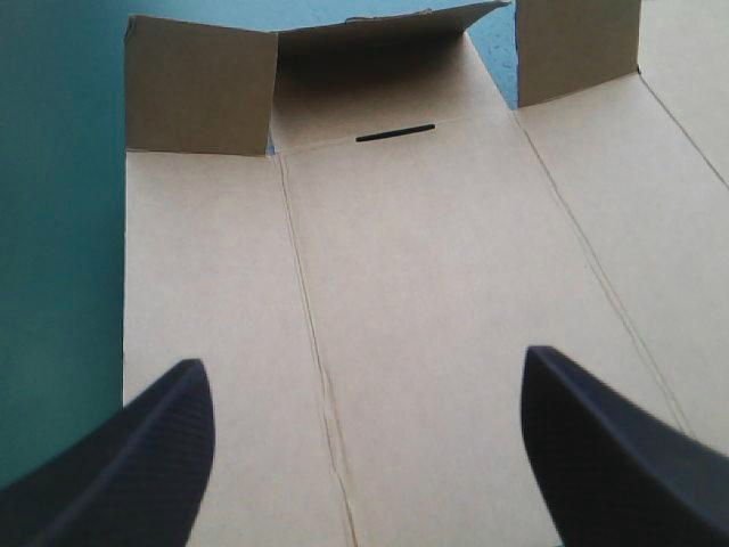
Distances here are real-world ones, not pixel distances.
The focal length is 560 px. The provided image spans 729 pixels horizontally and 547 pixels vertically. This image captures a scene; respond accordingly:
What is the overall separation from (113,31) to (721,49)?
521mm

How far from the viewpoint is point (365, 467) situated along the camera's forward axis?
0.939 feet

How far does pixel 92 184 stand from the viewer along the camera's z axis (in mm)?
404

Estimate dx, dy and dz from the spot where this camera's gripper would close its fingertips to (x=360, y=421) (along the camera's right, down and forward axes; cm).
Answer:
(-0.1, 6.2, 17.9)

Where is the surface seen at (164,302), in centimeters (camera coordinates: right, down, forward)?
(-11.9, 3.5, 34.3)

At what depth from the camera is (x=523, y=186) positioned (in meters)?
0.390

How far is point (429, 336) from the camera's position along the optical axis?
326 mm

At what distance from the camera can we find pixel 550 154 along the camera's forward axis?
0.406m

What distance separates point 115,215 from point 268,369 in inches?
6.35

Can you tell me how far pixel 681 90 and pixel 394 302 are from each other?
11.55 inches

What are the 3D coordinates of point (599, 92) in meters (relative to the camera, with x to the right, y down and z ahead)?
(0.186, -0.119, 0.443)

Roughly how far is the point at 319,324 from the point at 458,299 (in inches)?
3.34

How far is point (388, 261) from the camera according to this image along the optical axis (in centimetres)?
35.7

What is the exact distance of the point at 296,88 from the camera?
45.7 cm

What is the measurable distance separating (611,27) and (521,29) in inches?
2.95

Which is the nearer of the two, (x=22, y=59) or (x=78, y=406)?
(x=78, y=406)

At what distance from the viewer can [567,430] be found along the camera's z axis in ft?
0.316

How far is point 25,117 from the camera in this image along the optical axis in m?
0.447

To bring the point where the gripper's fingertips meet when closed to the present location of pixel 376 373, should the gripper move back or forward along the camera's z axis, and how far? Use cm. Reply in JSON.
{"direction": "forward", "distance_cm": 19.4}

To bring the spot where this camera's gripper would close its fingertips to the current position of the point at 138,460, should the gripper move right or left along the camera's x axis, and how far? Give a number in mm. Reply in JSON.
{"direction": "left", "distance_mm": 34}

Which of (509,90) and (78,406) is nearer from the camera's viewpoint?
(78,406)

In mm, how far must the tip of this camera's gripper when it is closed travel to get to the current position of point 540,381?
35

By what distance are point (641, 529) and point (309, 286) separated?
28.3 centimetres

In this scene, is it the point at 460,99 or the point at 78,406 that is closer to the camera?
the point at 78,406

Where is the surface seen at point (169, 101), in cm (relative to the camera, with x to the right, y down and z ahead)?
(-12.6, -9.5, 37.3)
